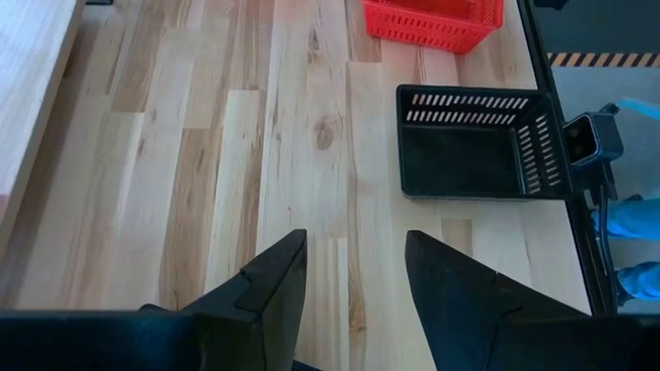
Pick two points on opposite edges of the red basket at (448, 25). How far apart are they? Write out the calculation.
True size ≈ 14.4 cm
Edge pixels: (366, 26), (499, 26)
Size in pixels = 499 - 366 = 133 px
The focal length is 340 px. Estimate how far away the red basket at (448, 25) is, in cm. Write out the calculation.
Distance = focal length × true size / size in pixels = 340 × 14.4 / 133 = 36.8 cm
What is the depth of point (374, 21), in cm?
38.1
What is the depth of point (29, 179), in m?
0.336
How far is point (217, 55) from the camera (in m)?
0.395
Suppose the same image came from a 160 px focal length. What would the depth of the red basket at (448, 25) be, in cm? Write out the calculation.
Distance = focal length × true size / size in pixels = 160 × 14.4 / 133 = 17.3 cm
